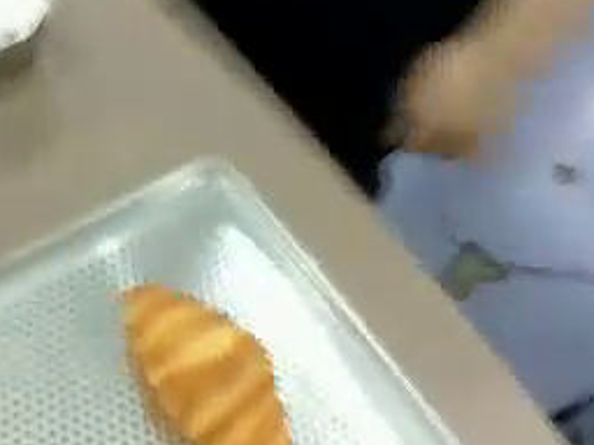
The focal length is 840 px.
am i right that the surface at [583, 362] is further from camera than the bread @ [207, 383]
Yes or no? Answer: yes
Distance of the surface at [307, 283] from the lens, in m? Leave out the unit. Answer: 0.571
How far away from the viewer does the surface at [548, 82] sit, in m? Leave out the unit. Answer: 2.251
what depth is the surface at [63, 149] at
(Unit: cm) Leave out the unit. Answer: 57.8
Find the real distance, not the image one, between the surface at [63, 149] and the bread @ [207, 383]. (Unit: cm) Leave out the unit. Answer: 21.8
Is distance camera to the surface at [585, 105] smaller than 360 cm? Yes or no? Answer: yes
